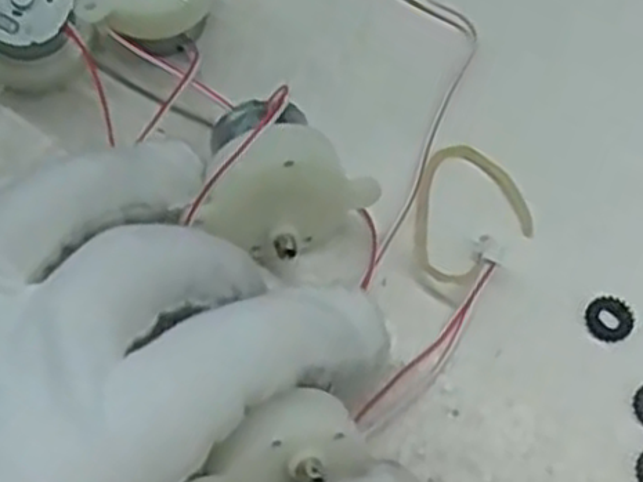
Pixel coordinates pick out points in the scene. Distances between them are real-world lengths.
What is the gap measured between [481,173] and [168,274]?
9.2 cm

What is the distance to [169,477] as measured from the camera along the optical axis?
0.173 meters

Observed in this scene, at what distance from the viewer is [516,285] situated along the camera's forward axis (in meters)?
0.233

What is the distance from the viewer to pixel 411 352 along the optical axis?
0.226m

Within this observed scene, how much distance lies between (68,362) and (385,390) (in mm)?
78

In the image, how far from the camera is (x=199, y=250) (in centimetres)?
19.3

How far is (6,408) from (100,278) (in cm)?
3.2

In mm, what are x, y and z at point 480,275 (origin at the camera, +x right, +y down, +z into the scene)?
(37, 8, 229)

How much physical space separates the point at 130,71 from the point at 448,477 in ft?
0.426

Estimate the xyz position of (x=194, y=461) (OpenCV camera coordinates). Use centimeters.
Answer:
(-2.3, 4.0, 17.6)

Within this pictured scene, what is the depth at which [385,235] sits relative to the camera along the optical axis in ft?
0.771

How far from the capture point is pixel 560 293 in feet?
0.762

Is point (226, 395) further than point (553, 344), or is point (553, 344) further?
point (553, 344)

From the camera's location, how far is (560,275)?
0.234 metres

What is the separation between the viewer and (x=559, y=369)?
0.225m

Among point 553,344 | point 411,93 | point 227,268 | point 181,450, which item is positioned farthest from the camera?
point 411,93

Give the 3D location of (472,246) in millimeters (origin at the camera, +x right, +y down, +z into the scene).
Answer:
(36, 1, 234)

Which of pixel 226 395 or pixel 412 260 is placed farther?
pixel 412 260

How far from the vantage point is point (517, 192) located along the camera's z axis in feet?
0.793

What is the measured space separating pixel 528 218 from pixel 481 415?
0.166 ft

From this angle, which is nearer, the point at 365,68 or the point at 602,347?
the point at 602,347

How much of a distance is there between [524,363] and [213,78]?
107 mm

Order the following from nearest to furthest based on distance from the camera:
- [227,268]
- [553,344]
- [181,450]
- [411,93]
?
[181,450] < [227,268] < [553,344] < [411,93]
